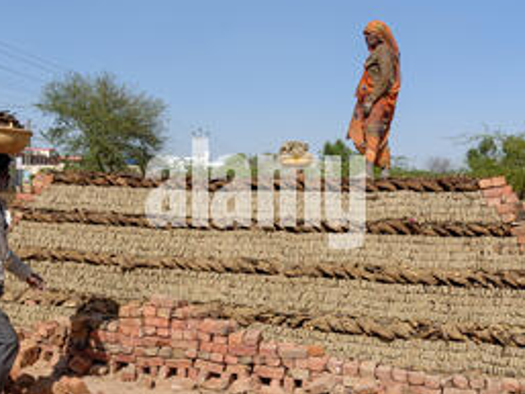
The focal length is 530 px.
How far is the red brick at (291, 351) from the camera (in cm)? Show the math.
Edge pixels: (277, 350), (308, 351)
Physical size ≈ 26.9 cm
Size in pixels = √((308 - 277)² + (351 - 350)²) = 31 px
Depth = focal length × physical size / size in pixels = 530 × 26.9 / 31 = 459.9 cm
